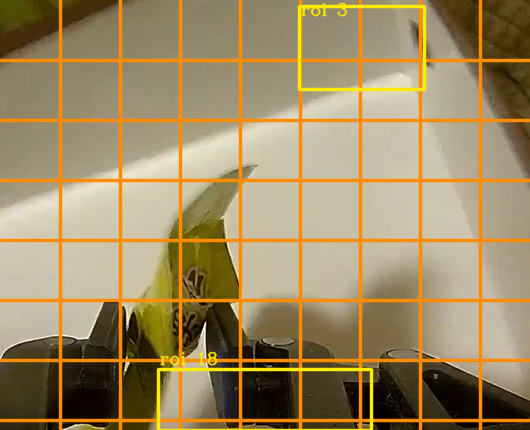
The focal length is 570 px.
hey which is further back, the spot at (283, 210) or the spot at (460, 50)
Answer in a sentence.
From the camera's viewpoint, the farther of the spot at (283, 210) and the spot at (460, 50) is the spot at (283, 210).
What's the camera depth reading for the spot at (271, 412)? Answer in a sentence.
The estimated depth of the spot at (271, 412) from the camera is 0.095 m.
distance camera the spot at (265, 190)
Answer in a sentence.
Along the camera's viewing axis, the spot at (265, 190) is 0.294 m out.
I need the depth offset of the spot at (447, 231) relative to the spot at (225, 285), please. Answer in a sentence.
The distance from the camera to the spot at (447, 231) minus the distance to the spot at (225, 285) comes out to 0.121 m.
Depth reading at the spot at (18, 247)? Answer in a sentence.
From the lens, the spot at (18, 247) is about 0.328 m away.
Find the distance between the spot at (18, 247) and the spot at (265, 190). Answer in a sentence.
Measured in 3D, the distance from the spot at (18, 247) to the spot at (265, 190) is 0.156 m.
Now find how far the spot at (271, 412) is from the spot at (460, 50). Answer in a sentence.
Going straight from the spot at (460, 50) to the spot at (271, 412) covers 0.126 m.
